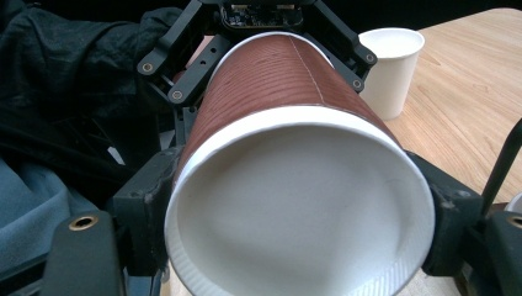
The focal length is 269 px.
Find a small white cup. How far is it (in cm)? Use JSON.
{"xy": [395, 68], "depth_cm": 28.2}
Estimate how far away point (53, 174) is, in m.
0.26
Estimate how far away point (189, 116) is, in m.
0.15
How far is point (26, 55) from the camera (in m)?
0.26
